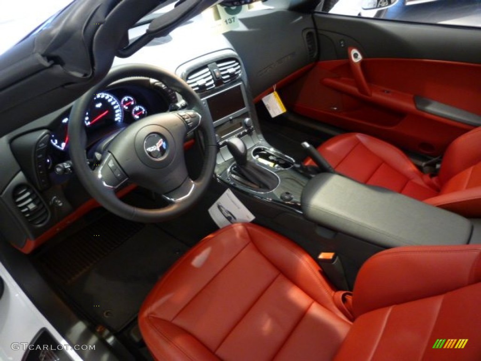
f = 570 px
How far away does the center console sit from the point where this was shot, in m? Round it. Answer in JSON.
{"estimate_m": 1.8}
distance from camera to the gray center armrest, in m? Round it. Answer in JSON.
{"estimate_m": 1.4}
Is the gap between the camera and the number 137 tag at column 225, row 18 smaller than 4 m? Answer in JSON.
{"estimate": true}
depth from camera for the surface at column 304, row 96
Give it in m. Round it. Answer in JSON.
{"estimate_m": 2.3}
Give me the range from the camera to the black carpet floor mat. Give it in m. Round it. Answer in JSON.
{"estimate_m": 1.8}
